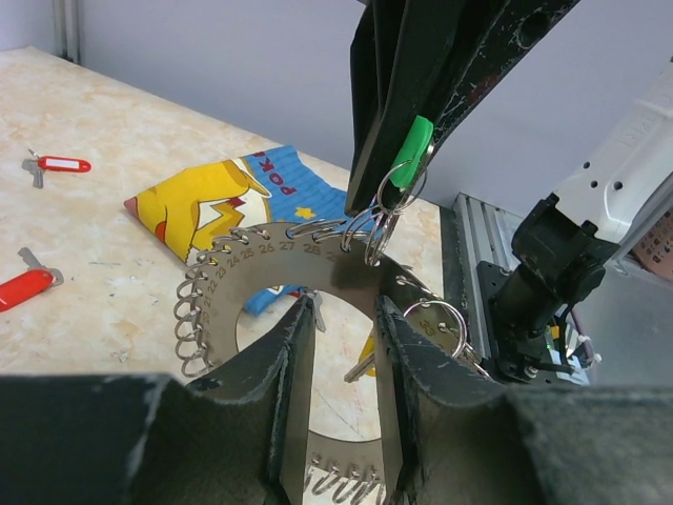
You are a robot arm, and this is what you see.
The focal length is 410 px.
In the actual world, the spot at (571, 345) is how far from the spot at (267, 179)?
[A] 42 centimeters
[B] 23 centimeters
[C] 13 centimeters
[D] 76 centimeters
A
Can you tell how far the spot at (19, 103) is from the camera?
[A] 51 centimeters
[B] 31 centimeters
A
Are the camera and the spot at (46, 229) separated by more than 80 centimeters?
[A] No
[B] Yes
A
